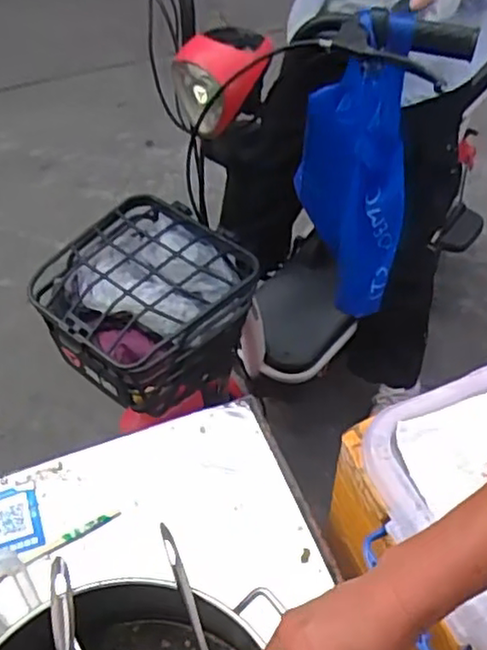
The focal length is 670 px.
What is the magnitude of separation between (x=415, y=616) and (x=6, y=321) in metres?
1.860

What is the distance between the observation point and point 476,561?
428 millimetres

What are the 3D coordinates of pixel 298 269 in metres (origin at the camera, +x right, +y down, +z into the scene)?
(0.134, -0.129, 1.704)

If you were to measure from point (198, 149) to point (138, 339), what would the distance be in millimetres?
321

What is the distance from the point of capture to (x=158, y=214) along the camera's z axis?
119.8 centimetres

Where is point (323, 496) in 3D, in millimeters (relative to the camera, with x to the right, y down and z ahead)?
(193, 413, 1579)

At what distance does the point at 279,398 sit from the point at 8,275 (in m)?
1.058

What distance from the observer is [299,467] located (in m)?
1.602

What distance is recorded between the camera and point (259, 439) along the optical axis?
0.912 meters

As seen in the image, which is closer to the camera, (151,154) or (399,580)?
(399,580)

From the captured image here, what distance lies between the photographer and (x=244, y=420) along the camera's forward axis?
3.063 ft

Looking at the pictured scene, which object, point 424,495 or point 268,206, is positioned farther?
point 268,206

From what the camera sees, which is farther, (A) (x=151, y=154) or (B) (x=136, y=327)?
(A) (x=151, y=154)

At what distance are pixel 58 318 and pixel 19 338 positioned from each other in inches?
42.01

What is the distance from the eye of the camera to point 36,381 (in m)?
1.940

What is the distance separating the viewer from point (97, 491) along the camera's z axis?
0.857m

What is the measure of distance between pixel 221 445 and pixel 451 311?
1197mm

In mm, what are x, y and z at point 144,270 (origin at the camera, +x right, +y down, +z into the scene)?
(-165, -86, 1151)

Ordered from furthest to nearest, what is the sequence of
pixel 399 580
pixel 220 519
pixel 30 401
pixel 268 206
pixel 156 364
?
1. pixel 30 401
2. pixel 268 206
3. pixel 156 364
4. pixel 220 519
5. pixel 399 580

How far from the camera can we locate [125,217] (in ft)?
3.956

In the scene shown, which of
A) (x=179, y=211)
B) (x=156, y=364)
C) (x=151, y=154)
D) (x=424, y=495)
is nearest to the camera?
(x=424, y=495)

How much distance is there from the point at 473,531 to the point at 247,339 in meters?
1.034

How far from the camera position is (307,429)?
5.729 ft
